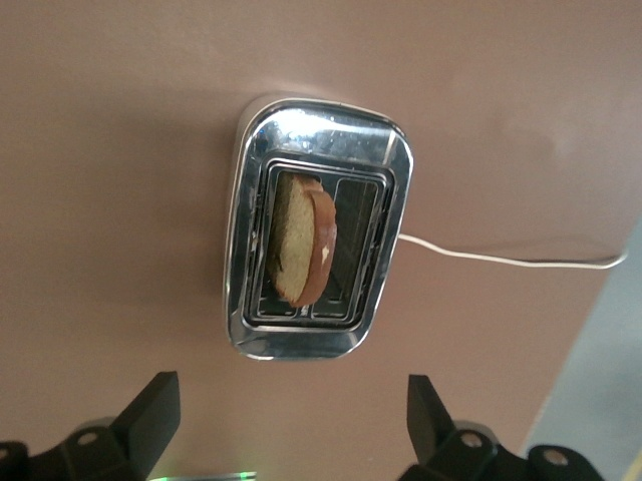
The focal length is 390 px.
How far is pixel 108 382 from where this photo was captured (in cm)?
55.6

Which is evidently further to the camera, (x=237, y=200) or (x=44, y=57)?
(x=44, y=57)

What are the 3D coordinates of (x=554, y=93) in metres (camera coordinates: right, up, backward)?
(0.329, 0.212, -0.548)

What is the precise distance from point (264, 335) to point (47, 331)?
0.336m

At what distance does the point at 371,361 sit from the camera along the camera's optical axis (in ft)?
2.157

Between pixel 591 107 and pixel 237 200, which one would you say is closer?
pixel 237 200

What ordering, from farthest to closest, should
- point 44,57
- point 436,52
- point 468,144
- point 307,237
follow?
point 468,144, point 436,52, point 44,57, point 307,237

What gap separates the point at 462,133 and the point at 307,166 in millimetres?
314

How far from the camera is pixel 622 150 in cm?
61.1

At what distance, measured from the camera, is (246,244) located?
0.336 metres

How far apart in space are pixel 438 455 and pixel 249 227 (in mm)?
257

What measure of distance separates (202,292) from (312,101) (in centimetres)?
33.1

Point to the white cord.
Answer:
(502, 259)

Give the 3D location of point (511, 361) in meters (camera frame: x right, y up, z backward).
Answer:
(0.357, -0.228, -0.735)

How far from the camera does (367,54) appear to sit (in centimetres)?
47.3

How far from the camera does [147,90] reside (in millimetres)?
433

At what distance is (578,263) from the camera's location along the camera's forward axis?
678 mm

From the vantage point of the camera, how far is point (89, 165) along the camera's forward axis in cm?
44.7
